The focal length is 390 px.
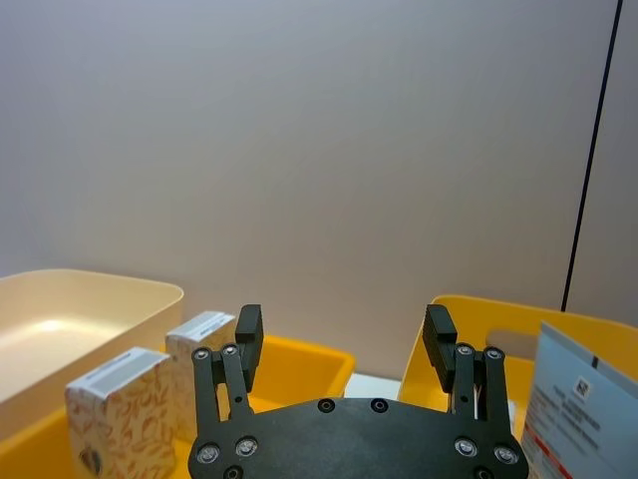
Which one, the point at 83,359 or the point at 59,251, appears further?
the point at 59,251

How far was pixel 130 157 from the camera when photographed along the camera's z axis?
524mm

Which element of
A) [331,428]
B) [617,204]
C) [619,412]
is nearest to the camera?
[331,428]

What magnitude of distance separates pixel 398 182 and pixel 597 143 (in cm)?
19.9

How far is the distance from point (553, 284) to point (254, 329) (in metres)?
0.385

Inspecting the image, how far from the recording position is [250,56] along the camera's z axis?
45.9cm

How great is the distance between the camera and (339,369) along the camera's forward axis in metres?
0.379

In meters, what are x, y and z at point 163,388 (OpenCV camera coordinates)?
(-0.117, 0.111, 0.290)

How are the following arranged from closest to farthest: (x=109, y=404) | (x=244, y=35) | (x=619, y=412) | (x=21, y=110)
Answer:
(x=619, y=412) < (x=109, y=404) < (x=244, y=35) < (x=21, y=110)

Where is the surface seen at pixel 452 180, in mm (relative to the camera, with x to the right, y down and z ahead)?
(144, -65, 428)

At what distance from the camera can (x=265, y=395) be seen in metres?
0.413

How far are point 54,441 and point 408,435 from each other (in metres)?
0.269

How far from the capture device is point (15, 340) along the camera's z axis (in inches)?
19.91

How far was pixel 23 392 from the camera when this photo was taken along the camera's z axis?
28.1 centimetres

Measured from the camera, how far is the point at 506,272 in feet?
1.411

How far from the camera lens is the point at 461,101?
41.2cm

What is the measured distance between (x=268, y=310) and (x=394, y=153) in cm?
25.3

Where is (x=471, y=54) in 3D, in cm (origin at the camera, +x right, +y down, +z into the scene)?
(15.5, -19.1, 40.2)

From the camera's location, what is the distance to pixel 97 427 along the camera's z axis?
0.805 ft

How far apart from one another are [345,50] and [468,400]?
0.401 metres

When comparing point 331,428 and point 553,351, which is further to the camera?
point 553,351

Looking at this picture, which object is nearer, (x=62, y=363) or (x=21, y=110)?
(x=62, y=363)

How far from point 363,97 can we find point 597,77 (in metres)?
0.230
